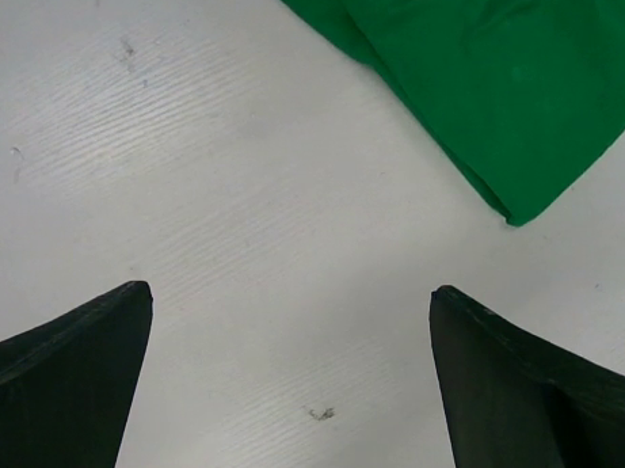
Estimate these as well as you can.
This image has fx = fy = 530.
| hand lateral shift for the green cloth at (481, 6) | right 12 centimetres |
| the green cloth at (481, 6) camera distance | 34 centimetres |
